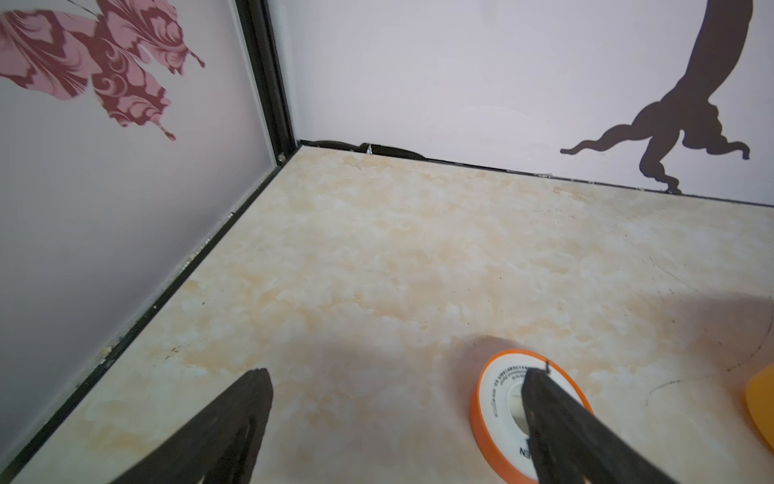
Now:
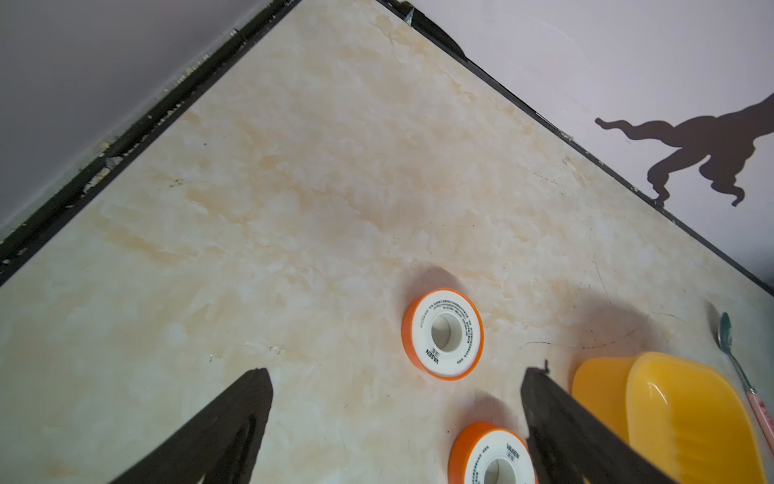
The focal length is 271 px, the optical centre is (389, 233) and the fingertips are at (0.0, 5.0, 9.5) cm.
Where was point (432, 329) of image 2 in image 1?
[511, 413]
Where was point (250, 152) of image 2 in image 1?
[249, 294]
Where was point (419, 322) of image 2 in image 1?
[491, 410]
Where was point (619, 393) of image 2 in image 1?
out of view
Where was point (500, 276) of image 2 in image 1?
[561, 319]
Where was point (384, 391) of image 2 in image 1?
out of view
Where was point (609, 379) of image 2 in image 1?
out of view
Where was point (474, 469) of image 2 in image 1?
out of view
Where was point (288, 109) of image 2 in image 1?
[281, 245]
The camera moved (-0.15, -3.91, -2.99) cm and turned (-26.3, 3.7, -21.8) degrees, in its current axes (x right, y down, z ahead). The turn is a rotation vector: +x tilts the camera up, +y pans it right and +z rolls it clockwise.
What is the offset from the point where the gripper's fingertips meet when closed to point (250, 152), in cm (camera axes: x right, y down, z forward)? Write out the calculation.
In image 1: (249, 294)
Lens distortion: small, but non-square pixels can throw off triangulation
Depth ≈ 25.3 cm
Right of the camera ≈ -13.0 cm
Down from the camera ≈ -7.0 cm
From the fingertips = (right, down, depth) − fingertips = (-13.0, -7.0, 25.3) − (0.0, 5.0, 9.5) = (-13.0, -12.0, 15.8) cm
Is that point where the fingertips would close? no
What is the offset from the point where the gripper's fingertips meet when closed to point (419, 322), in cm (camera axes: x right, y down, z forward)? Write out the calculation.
In image 1: (491, 410)
Lens distortion: small
Without the rotation = (491, 410) rotated by (26.3, -3.7, 21.8) degrees = (418, 283)
Disparity in y = 283 − 322 = -39 px
Pixels from centre = 283 − 233 = 50 px
Depth = (focal length × move down − pixels from centre × move ahead) ÷ disparity = (271 × (-3.91) − 50 × (-2.99)) ÷ (-39) = (-1059.61 − (-149.5)) ÷ (-39) = -910.11 ÷ (-39) = 23.3 cm
Right of the camera ≈ 2.6 cm
Down from the camera ≈ 7.2 cm
From the fingertips = (right, down, depth) − fingertips = (2.6, 7.2, 23.3) − (0.0, 5.0, 9.5) = (2.6, 2.2, 13.8) cm
Is that point where the fingertips would close? no
